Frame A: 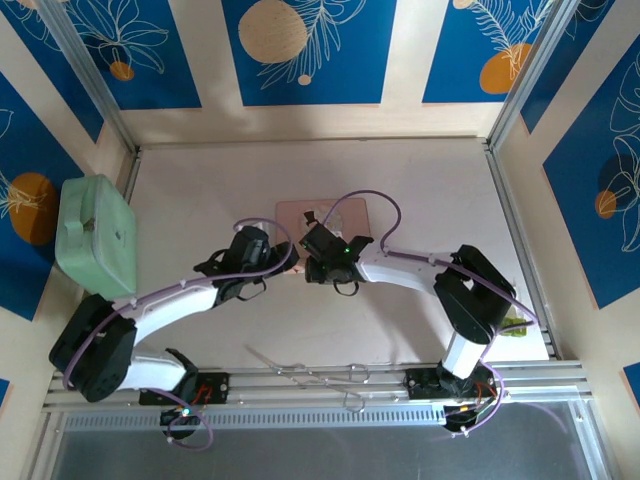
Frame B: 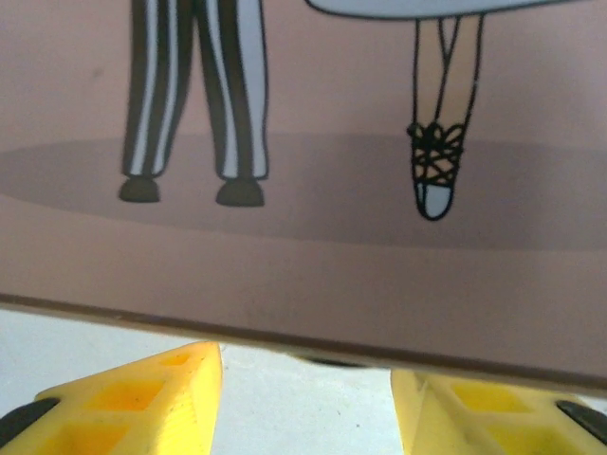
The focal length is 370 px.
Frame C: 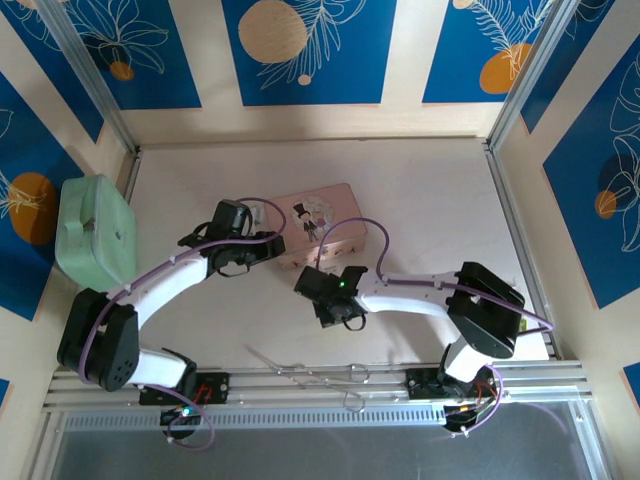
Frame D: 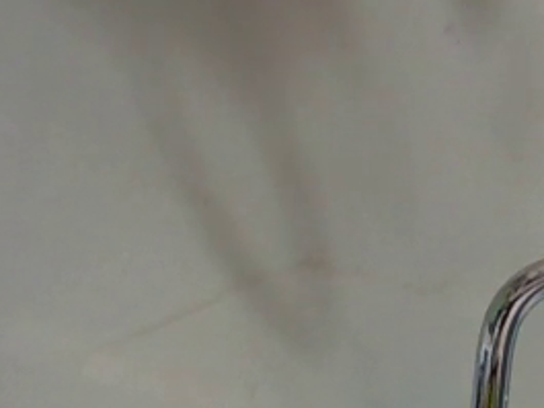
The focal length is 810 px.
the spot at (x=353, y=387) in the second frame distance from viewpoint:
0.13 m
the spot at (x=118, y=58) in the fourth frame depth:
0.11 m
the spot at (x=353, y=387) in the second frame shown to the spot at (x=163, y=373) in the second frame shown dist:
0.08 m
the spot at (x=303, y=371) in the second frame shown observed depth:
0.14 m
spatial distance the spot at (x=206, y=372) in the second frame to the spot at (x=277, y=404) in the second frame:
0.07 m
